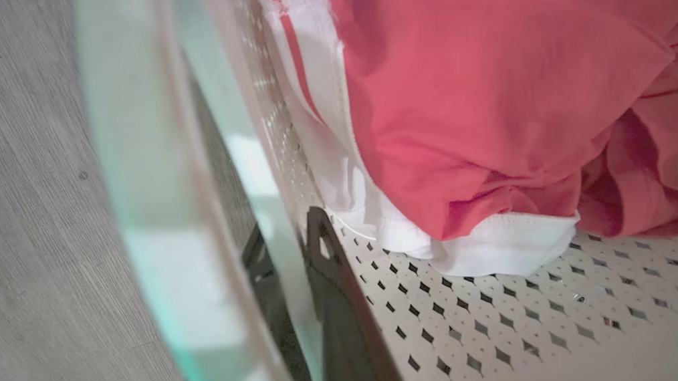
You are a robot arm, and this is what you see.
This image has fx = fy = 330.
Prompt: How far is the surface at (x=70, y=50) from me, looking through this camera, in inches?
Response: 12.0 in.

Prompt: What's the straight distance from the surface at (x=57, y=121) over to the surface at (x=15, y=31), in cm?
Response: 9.5 cm.

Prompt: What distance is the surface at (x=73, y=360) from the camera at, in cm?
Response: 40.1 cm.

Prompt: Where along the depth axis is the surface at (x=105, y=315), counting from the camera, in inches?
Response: 15.4 in.

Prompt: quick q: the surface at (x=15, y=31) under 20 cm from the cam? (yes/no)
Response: No.

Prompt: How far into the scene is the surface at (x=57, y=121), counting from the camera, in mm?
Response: 322 mm.

